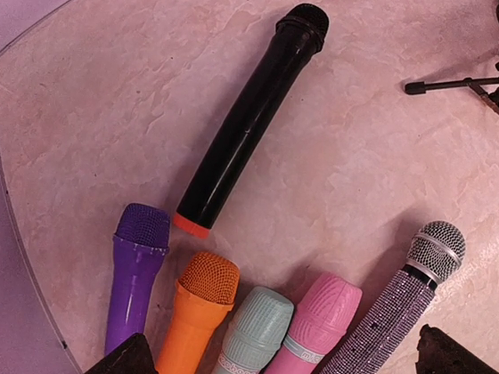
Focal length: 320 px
Question: End effector frame, image vertical: up or down toward the black microphone at pixel (249,116)?
Answer: up

Question: The black microphone at pixel (249,116), relative to the gripper: left side or right side?
Answer: left

Question: How much farther forward along the gripper's axis is the black microphone at pixel (249,116) than the fingertips?
Answer: 194mm

